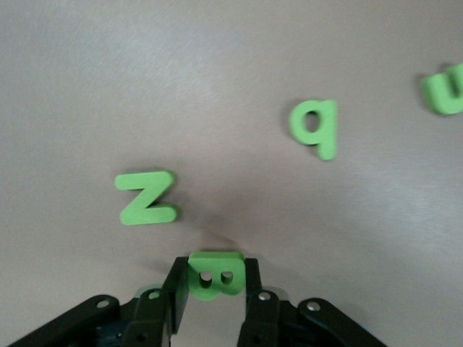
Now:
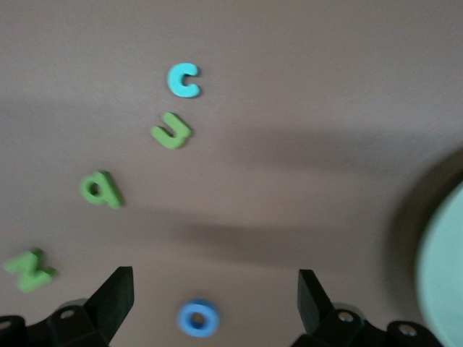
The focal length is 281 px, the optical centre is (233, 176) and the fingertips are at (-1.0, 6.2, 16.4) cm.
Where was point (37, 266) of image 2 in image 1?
[162, 195]
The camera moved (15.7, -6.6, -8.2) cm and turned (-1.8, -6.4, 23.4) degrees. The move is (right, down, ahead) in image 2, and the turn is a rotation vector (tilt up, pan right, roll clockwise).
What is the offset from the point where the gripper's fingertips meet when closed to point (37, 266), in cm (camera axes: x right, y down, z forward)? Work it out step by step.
Match in image 1: (162, 195)
Lens distortion: small
Without the rotation = (162, 195) rotated by (1.8, 6.4, -23.4) degrees = (205, 206)
Shift in x = 205 - 37 = 168 px
Pixels from centre = 205 - 233 = -28 px
Depth = (focal length * move right - pixels from centre * move ahead) / shift = (281 * 15.7 - (-28) * (-8.2)) / 168 = (4411.7 - 229.6) / 168 = 4182.1 / 168 = 24.9 cm
Right of the camera ~ -17.6 cm
Down from the camera ~ 8.1 cm
Offset = (right, down, depth) - fingertips = (-17.6, 8.1, 24.9) - (-1.0, 6.2, 16.4) = (-16.6, 1.9, 8.5) cm
If I closed now, would that point be between the fingertips? no
